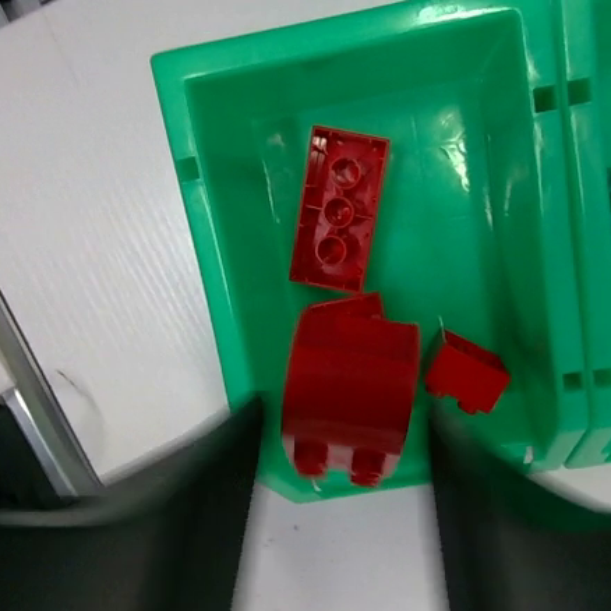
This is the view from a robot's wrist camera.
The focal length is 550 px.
The answer for where the curved red brick at (350, 384) is vertically in the image relative to the long red brick at (338, 207) is down.
depth from camera, the curved red brick at (350, 384) vs the long red brick at (338, 207): closer
